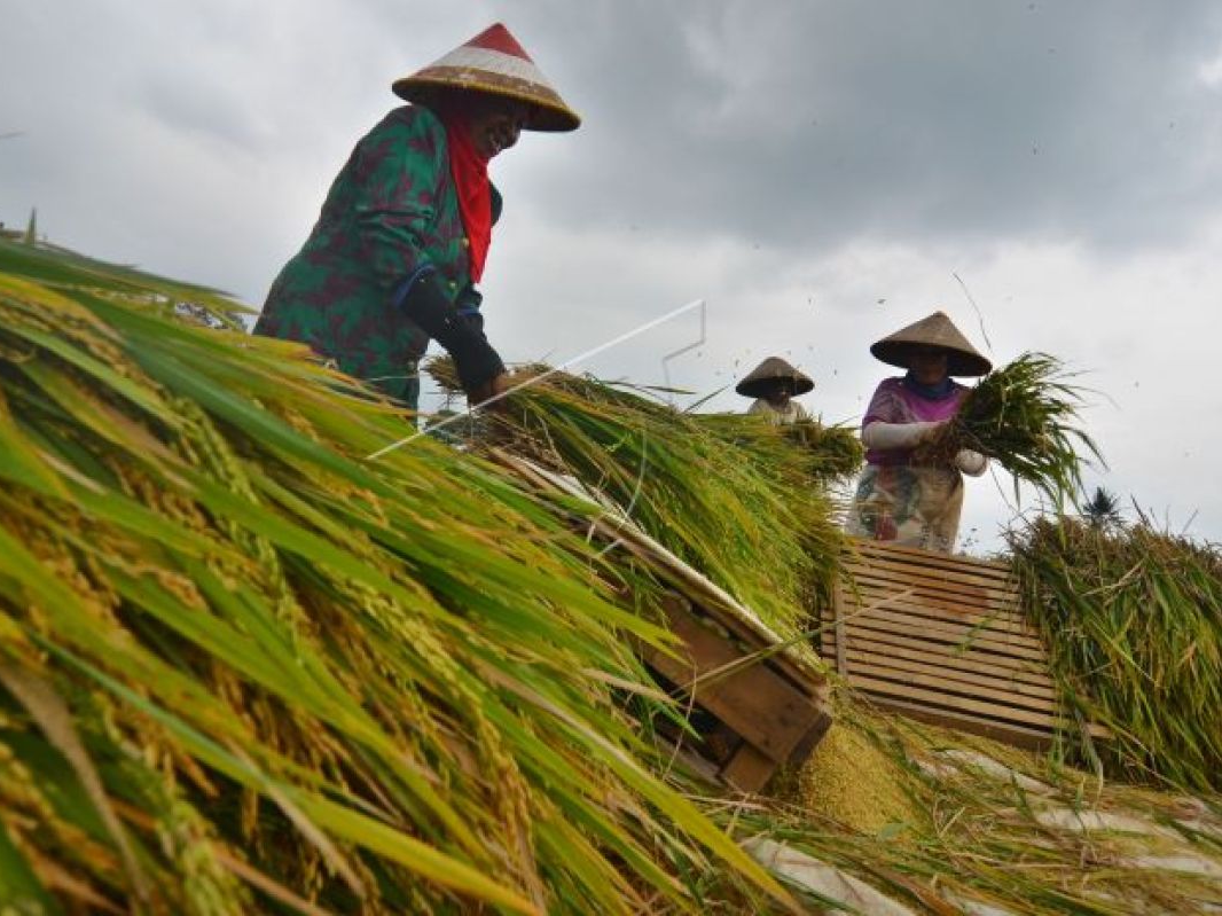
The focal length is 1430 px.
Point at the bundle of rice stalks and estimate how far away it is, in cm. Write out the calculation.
Position in the image: (686, 486)
Edges: (436, 359), (835, 571)
Size in pixels = √((835 - 436)² + (571 - 359)²) = 452 px
Real size ≈ 96.1 cm
Depth = focal length · real size / size in pixels = 1430 · 96.1 / 452 = 304.0 cm
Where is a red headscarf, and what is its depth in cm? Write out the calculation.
Position in the image: (470, 190)
Edges: (456, 110), (479, 281)
Size in pixels = √((479 - 456)² + (281 - 110)²) = 173 px
Real size ≈ 43.5 cm
Depth = focal length · real size / size in pixels = 1430 · 43.5 / 173 = 359.6 cm
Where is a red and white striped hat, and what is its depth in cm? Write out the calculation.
Position in the image: (493, 77)
Edges: (401, 79), (581, 118)
Size in pixels = √((581 - 401)² + (118 - 79)²) = 184 px
Real size ≈ 46.3 cm
Depth = focal length · real size / size in pixels = 1430 · 46.3 / 184 = 359.8 cm
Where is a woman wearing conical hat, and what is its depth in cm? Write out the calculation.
Position in the image: (416, 225)
Edges: (344, 370), (509, 32)
Size in pixels = √((509 - 344)² + (370 - 32)²) = 376 px
Real size ≈ 90.1 cm
Depth = focal length · real size / size in pixels = 1430 · 90.1 / 376 = 342.7 cm
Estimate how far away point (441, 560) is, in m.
1.715
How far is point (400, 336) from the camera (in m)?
3.433
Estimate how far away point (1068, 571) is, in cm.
460.2
